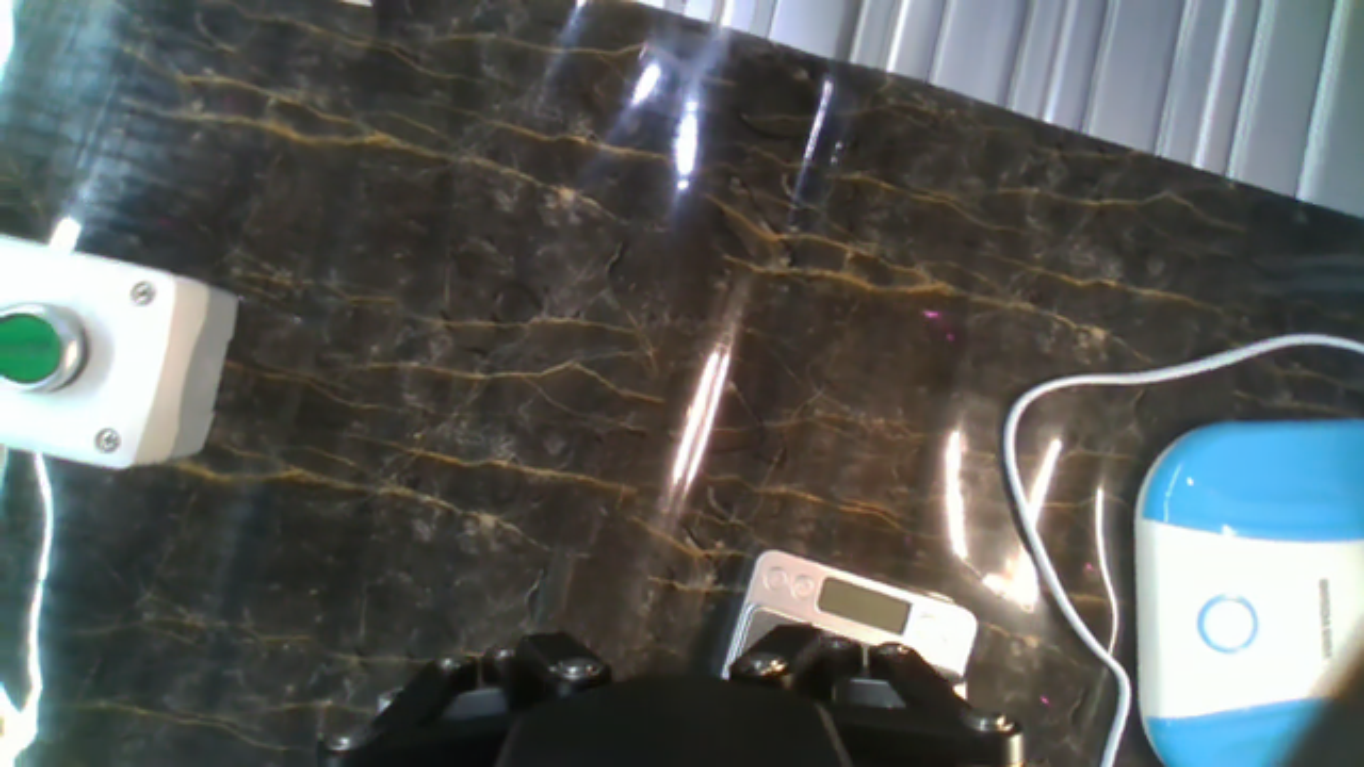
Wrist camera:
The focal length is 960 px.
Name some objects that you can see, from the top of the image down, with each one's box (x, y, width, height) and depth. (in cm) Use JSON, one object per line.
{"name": "white box with green button", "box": [0, 236, 237, 233], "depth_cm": 32.7}
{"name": "blue and white device", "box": [1136, 422, 228, 345], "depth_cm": 43.2}
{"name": "silver digital scale", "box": [725, 550, 253, 142], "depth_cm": 42.0}

